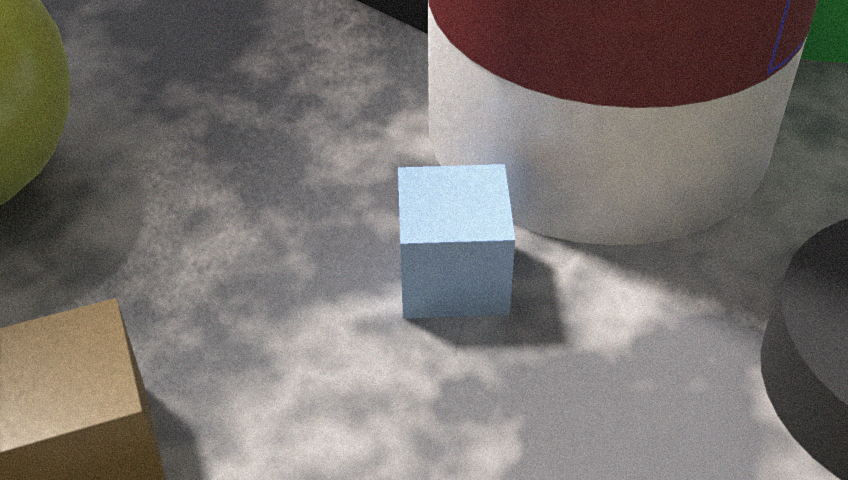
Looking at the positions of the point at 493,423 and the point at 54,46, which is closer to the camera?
the point at 493,423

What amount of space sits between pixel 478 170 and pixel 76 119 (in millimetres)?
116

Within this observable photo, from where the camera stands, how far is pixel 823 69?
0.959 ft

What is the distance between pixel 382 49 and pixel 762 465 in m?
0.158

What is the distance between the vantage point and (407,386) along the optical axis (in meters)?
0.217

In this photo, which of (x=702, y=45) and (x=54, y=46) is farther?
(x=54, y=46)

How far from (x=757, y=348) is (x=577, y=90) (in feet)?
0.218

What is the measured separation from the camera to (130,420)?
0.590 ft

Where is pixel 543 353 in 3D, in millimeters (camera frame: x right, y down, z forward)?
(25, 24, 222)

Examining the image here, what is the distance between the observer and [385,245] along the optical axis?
0.804 ft

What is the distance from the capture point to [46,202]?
256 mm

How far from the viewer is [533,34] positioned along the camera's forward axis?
21.1 cm

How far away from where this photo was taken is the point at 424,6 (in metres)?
0.299

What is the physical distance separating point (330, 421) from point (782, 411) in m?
0.089

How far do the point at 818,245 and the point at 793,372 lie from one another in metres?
0.031

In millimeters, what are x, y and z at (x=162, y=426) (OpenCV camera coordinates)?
(-52, 37, 210)

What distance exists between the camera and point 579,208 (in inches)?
9.37

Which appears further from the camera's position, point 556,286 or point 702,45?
point 556,286

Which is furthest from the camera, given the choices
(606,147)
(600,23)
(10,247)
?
(10,247)

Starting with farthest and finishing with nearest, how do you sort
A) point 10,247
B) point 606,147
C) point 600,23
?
point 10,247 > point 606,147 > point 600,23

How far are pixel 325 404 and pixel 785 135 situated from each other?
0.141 m

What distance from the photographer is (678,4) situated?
0.199 metres

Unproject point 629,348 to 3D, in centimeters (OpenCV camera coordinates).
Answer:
(4.3, 2.3, 22.3)
